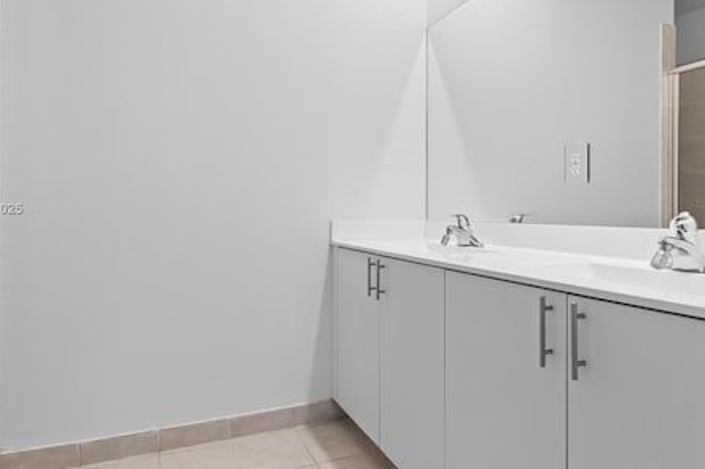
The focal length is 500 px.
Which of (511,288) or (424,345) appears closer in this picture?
(511,288)

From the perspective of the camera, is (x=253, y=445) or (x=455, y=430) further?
(x=253, y=445)

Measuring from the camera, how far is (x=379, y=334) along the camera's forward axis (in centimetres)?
172

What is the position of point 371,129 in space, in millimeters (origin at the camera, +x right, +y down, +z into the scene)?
(85, -488, 2280)

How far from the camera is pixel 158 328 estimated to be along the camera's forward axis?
6.30 ft

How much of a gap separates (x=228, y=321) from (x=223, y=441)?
474 millimetres

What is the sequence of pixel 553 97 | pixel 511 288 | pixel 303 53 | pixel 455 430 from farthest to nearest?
pixel 303 53, pixel 553 97, pixel 455 430, pixel 511 288

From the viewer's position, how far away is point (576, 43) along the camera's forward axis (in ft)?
5.34

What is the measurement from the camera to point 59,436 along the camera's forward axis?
5.88 ft

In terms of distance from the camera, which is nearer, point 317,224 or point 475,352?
point 475,352

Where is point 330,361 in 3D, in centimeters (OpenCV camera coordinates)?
(-10, 56, 222)

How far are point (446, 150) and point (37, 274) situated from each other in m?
1.74

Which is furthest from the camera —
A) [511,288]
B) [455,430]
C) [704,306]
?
[455,430]

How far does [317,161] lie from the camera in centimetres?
216

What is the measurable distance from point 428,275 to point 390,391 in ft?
1.53

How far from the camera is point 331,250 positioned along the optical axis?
2188 millimetres

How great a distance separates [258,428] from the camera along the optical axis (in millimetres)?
2091

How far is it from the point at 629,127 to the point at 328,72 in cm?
122

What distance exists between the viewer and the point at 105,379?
1849mm

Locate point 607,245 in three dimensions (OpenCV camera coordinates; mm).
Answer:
(759, 31, 1531)

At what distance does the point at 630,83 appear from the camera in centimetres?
145

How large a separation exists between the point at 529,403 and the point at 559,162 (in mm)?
957

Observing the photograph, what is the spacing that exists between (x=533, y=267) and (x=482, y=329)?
0.65 ft
